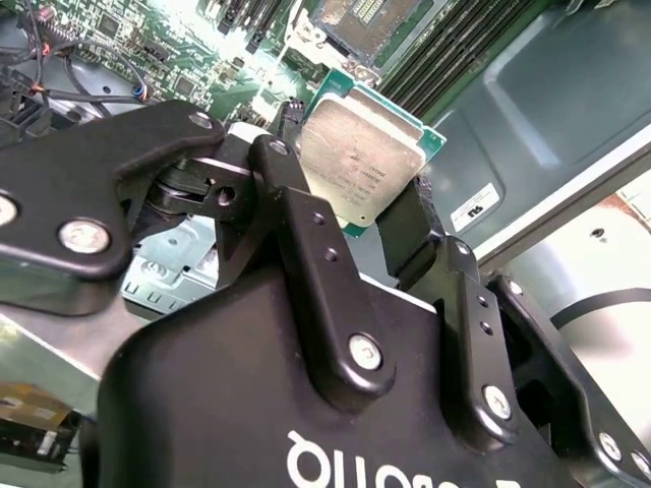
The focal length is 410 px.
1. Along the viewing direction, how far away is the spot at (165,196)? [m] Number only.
0.102
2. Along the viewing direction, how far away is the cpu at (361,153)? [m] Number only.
0.142
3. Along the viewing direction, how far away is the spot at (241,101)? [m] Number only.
0.301
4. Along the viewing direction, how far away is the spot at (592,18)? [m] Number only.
0.223
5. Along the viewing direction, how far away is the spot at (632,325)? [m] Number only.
0.309
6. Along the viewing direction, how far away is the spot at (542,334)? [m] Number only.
0.110
